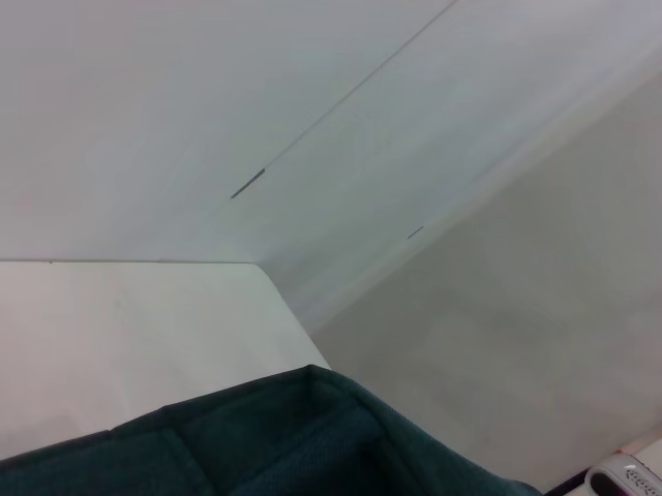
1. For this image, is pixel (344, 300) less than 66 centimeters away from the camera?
Nope
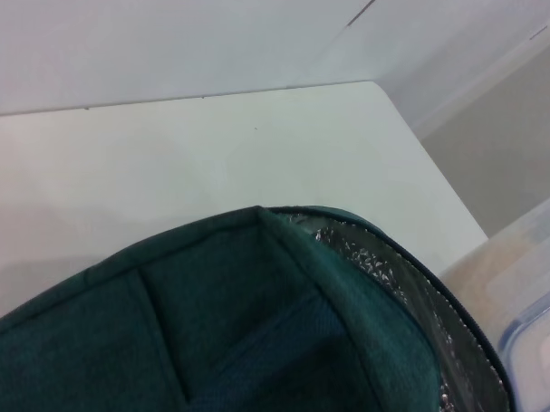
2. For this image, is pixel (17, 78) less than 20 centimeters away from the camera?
Nope
